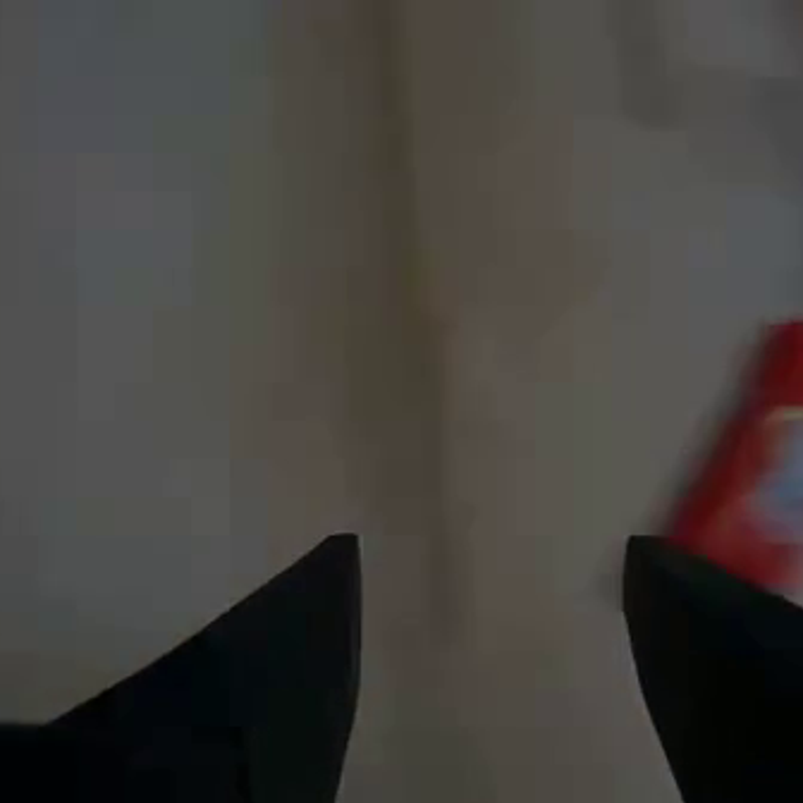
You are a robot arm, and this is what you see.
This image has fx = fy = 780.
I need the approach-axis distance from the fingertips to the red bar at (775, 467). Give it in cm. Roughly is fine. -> approximately 8 centimeters
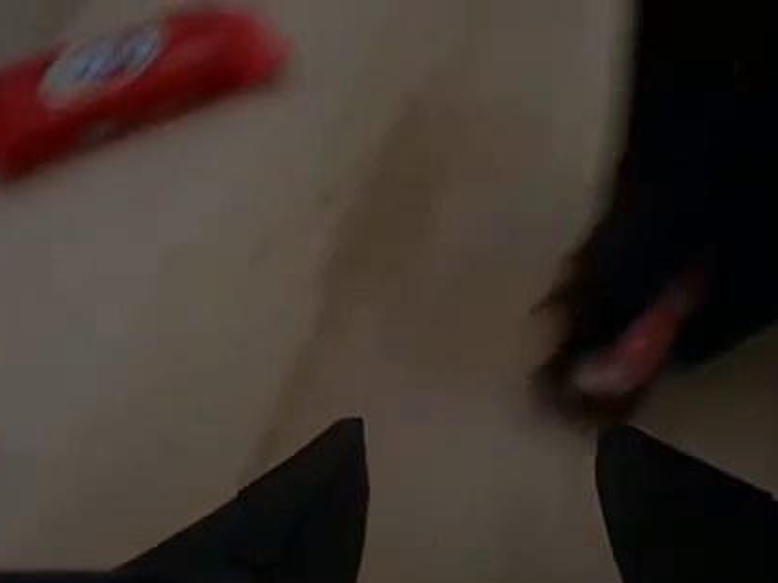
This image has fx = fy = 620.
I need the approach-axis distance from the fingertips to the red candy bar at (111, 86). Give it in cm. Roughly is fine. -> approximately 9 centimeters
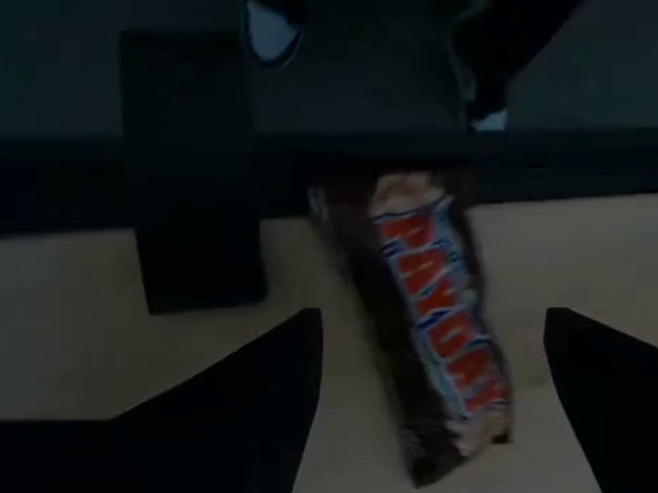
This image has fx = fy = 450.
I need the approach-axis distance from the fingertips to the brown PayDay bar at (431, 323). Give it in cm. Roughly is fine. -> approximately 1 centimeter
